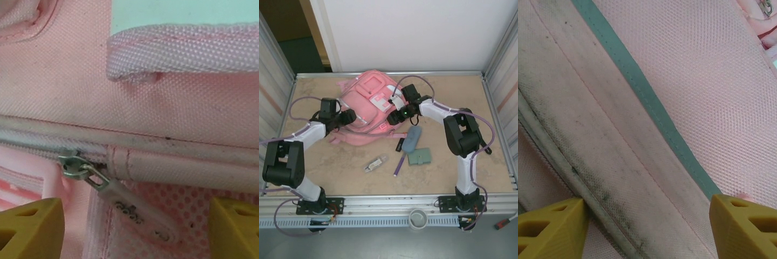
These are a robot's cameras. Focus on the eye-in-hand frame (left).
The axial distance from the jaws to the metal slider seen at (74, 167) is 0.7cm.
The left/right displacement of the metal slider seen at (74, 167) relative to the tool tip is 2.0cm left.
